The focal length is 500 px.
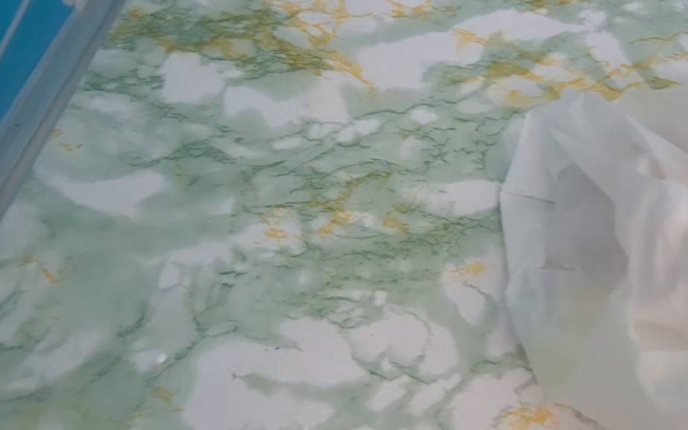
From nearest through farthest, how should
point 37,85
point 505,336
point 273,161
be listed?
point 505,336
point 273,161
point 37,85

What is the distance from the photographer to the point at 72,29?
0.47 meters

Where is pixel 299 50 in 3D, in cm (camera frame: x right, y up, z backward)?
(-2.8, 11.2, -37.4)

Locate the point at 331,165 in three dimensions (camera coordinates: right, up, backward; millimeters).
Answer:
(-5, 31, -333)

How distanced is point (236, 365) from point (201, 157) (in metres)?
0.13

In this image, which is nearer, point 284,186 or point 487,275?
point 487,275

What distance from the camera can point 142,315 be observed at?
12.35 inches

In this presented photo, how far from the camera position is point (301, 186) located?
330 mm

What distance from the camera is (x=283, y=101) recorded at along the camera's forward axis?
358 mm

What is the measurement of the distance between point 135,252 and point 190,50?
0.467ft

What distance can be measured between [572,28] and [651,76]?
0.227 ft

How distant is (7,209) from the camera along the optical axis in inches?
14.02

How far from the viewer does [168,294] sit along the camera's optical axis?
1.037 feet

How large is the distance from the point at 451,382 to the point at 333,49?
231mm

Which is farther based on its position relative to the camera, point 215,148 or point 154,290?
point 215,148

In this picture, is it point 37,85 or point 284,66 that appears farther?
point 37,85

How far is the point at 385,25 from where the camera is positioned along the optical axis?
0.37 metres

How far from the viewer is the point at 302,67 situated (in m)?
0.37

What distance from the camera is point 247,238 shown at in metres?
0.32

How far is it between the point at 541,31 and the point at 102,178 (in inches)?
12.25

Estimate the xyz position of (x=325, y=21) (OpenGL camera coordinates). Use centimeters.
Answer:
(-1.1, 13.7, -38.2)

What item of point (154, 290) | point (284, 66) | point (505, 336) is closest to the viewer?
point (505, 336)

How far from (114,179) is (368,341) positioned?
0.19 m
